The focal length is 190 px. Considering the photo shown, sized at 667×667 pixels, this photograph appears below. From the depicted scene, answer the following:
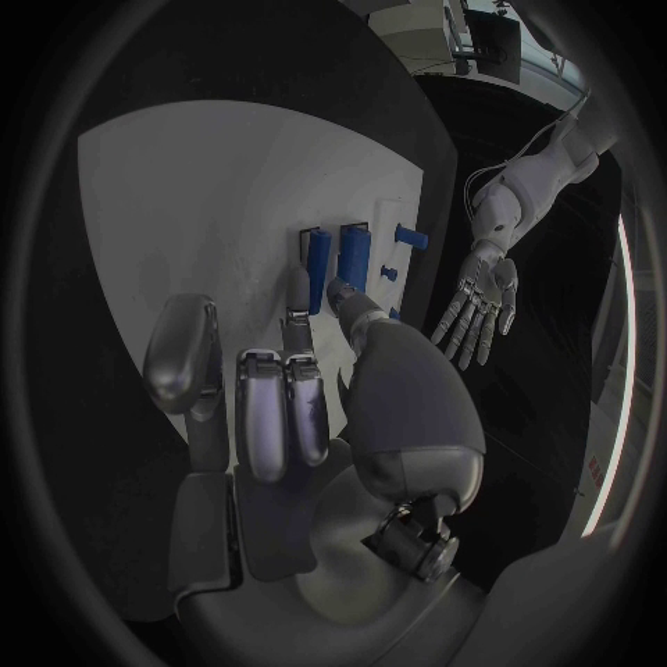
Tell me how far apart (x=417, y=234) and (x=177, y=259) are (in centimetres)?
24.3

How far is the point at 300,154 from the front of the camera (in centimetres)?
10.6

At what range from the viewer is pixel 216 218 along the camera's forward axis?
8.5 cm

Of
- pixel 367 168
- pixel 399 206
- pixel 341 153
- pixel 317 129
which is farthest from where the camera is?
pixel 399 206

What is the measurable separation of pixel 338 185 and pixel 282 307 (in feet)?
0.313

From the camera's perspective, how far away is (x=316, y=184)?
124 mm

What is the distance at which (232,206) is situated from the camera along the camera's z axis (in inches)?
3.50

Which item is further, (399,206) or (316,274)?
(399,206)

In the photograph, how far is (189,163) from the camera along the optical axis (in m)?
0.063

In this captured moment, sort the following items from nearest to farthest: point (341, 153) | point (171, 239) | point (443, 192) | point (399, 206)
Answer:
1. point (171, 239)
2. point (341, 153)
3. point (399, 206)
4. point (443, 192)

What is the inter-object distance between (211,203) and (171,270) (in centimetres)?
3.6

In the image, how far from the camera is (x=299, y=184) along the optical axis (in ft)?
0.376

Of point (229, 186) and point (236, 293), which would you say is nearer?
point (229, 186)

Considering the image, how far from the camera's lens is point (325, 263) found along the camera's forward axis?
13.2 cm

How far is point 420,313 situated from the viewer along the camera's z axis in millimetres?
547

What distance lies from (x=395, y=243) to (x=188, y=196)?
25.3 centimetres

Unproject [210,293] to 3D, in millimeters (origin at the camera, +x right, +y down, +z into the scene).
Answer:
(-70, -18, 97)

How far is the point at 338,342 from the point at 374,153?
17.8cm

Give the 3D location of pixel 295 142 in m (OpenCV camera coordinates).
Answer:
(-0.023, -0.102, 0.100)

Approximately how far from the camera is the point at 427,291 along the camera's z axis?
0.530 meters

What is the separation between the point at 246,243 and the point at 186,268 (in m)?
0.038

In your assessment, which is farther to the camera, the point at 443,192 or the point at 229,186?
the point at 443,192

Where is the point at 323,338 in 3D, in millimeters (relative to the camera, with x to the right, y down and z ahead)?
(-6, 5, 199)
